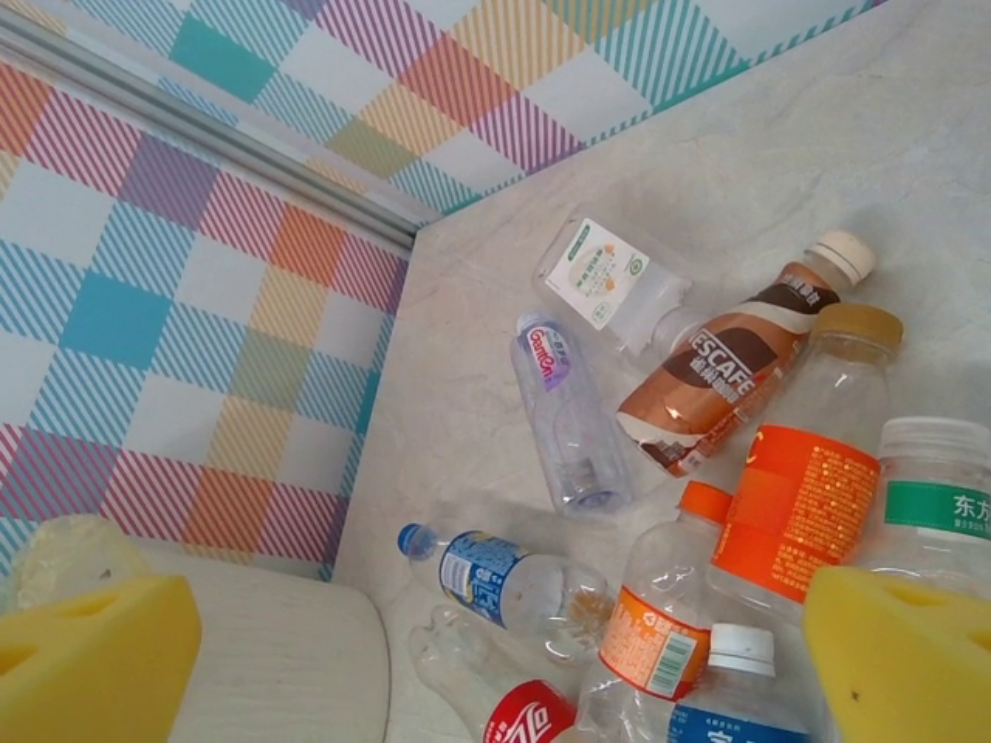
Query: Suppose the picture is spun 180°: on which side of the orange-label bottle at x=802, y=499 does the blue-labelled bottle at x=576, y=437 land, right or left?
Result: Right.
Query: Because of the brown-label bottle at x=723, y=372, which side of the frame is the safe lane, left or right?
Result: Left.
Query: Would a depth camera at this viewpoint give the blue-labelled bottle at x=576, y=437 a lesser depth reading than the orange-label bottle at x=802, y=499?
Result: No.
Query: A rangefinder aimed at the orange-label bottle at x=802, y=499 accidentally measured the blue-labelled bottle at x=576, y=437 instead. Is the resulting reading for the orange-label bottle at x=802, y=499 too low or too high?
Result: Too high.
